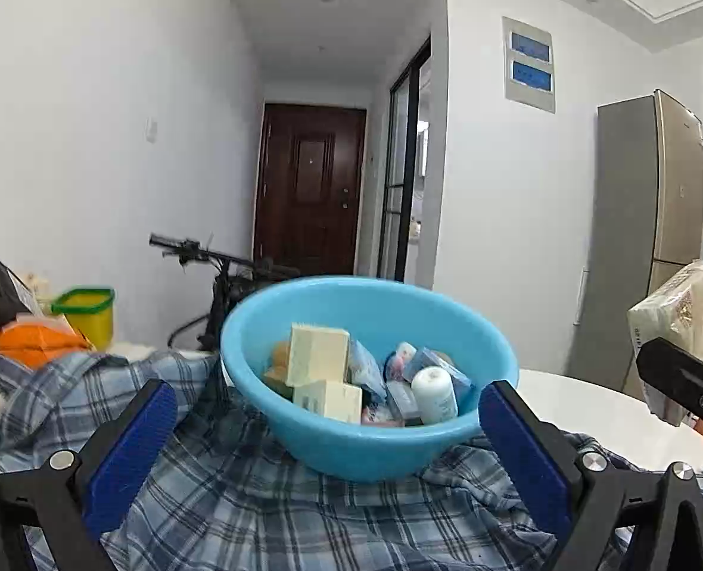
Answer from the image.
What's the camera depth reading for the spot at (240, 460)?
~33 cm
How far apart, point to point, are the spot at (438, 269) and the spot at (608, 117)?
~132 cm
Checking: how far is the spot at (226, 101) from the spot at (110, 153)?
~154 cm
